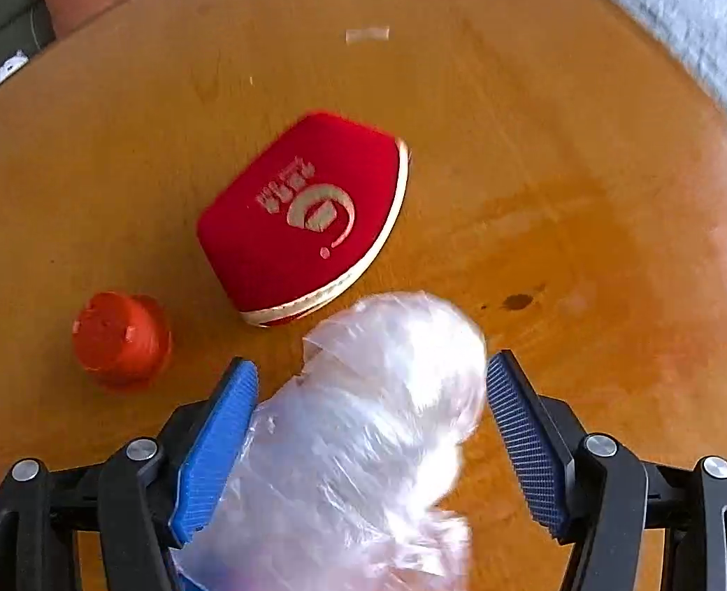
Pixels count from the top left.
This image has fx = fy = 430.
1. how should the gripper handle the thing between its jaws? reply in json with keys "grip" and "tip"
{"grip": "gentle, even squeeze from both sides", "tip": "lift slowly, since thin plastic can slip or tear"}
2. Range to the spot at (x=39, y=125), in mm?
Approximately 263 millimeters
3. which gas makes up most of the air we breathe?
nitrogen
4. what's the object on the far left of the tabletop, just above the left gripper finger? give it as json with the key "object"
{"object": "small red round cap-like piece"}
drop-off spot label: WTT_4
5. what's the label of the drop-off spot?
the drop-off spot is labelled WTT_4.
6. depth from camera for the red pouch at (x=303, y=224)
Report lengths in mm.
Approximately 140 millimeters
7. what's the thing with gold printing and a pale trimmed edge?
a red fabric pouch or cover
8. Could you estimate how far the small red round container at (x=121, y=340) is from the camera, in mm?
Approximately 140 millimeters
